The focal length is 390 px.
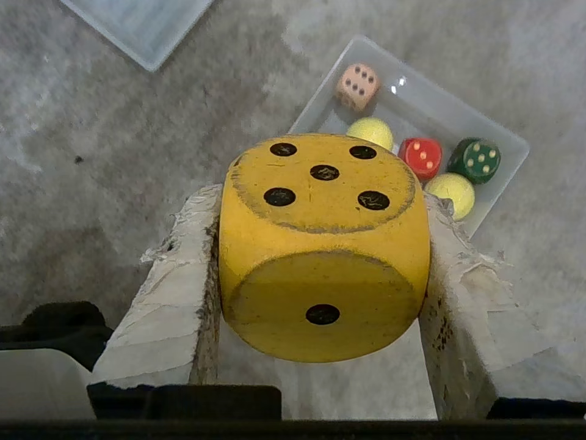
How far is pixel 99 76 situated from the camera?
0.592 metres

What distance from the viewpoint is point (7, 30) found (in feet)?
1.965

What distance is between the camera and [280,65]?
58.4 centimetres

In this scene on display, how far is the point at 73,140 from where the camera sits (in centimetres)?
59.0

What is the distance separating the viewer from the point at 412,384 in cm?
57.2

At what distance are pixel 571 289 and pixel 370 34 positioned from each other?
473 millimetres

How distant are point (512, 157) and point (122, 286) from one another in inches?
22.55

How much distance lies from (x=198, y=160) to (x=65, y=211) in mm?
219

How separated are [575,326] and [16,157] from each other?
875 mm

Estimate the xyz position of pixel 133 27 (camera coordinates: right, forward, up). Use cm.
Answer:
(-24.3, 59.0, 29.2)

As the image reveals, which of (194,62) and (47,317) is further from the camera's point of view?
(194,62)

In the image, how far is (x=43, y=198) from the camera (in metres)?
0.590

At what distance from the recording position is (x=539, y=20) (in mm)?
579

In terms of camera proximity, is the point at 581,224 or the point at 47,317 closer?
the point at 47,317

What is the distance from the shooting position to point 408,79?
526 millimetres

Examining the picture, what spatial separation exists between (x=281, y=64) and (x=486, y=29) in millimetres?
304

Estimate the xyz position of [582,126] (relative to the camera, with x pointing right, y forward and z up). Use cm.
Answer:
(41.9, 57.8, 13.6)

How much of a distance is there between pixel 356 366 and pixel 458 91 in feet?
1.402

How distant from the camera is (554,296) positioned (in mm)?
574

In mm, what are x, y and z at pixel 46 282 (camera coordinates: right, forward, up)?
(-377, 586, -96)

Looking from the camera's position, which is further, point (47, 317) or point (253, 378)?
point (253, 378)
